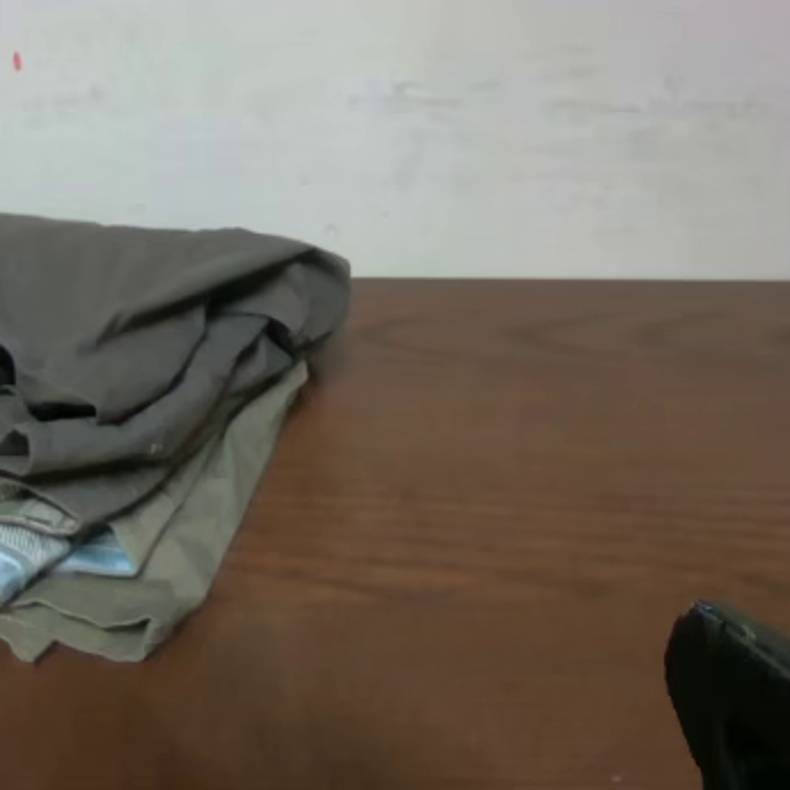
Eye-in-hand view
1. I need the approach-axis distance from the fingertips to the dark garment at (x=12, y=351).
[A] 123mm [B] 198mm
[B]
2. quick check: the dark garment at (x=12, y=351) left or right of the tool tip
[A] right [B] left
[B]
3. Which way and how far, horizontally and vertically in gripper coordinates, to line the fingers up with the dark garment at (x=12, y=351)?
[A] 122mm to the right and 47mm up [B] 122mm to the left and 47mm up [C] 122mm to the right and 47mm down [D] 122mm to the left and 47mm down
[D]
